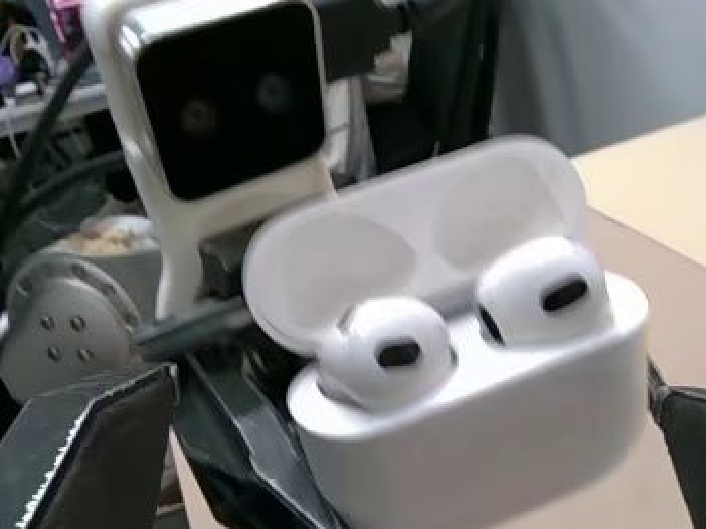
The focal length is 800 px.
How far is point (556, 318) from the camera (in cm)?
10.7
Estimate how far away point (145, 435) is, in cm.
9.0
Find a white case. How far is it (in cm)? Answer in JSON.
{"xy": [523, 425], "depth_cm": 11.0}
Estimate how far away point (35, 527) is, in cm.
6.2
